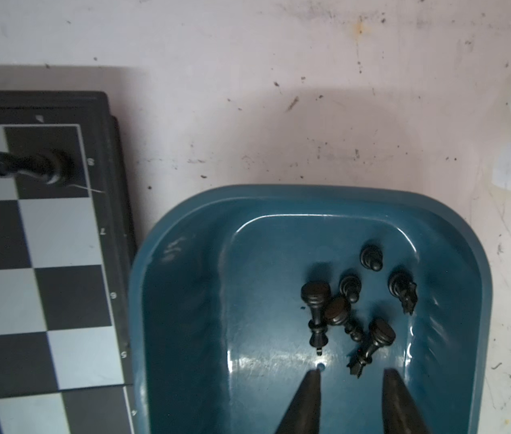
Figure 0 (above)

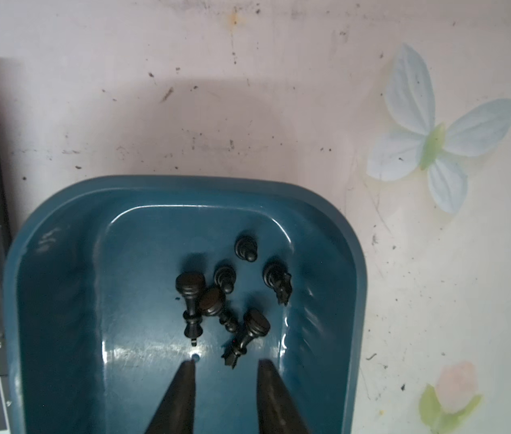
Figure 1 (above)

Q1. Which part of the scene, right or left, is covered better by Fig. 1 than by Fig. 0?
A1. right

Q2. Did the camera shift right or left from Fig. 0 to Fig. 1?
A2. right

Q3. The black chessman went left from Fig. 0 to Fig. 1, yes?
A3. yes

